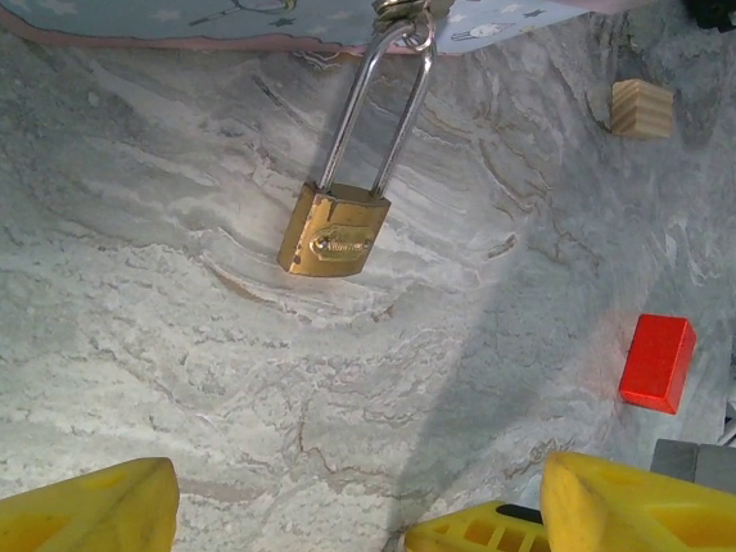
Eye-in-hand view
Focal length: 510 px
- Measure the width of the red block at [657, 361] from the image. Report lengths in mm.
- 45 mm.
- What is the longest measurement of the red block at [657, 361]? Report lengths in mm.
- 65 mm.
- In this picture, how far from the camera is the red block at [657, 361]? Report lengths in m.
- 0.339 m.
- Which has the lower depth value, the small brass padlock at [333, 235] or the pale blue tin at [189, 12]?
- The pale blue tin.
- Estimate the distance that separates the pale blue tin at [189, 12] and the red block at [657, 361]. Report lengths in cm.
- 35.5 cm.
